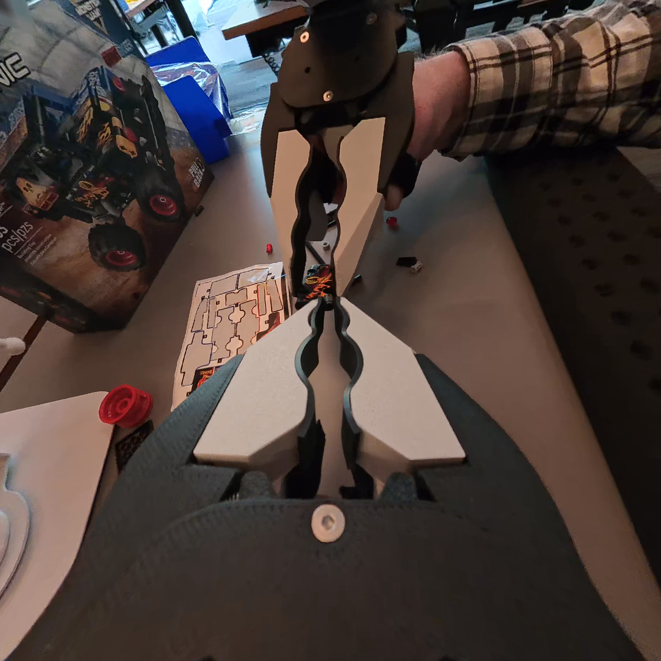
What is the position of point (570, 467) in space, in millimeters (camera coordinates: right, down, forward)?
(130, 74, 150)

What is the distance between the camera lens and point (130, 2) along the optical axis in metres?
2.138

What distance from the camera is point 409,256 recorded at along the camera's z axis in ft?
0.823

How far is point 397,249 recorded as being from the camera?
0.847ft

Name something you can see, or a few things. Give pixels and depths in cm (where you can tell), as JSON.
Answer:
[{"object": "panel", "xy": [318, 282], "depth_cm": 18.4}, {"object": "small black pin", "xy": [327, 304]}]

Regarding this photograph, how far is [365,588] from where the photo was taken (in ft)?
0.137

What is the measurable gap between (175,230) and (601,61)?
1.373 ft

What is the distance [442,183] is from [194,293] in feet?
0.934

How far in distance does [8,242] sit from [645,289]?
0.431 m

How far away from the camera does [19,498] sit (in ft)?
0.681

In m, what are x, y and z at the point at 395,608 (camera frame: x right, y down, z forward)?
(0.009, 0.040, 0.040)

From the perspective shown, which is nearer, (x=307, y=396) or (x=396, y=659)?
(x=396, y=659)

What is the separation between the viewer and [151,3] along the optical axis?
7.349 ft

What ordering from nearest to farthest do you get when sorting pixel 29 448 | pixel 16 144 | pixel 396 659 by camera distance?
pixel 396 659
pixel 16 144
pixel 29 448

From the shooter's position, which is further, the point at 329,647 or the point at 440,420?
the point at 440,420

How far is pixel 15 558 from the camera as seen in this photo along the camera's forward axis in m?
0.185

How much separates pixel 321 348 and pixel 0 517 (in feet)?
0.854

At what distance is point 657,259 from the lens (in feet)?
0.578
